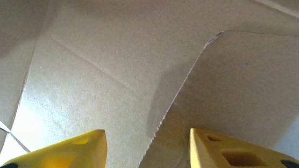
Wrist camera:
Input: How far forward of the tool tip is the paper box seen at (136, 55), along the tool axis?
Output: It's 23 millimeters.
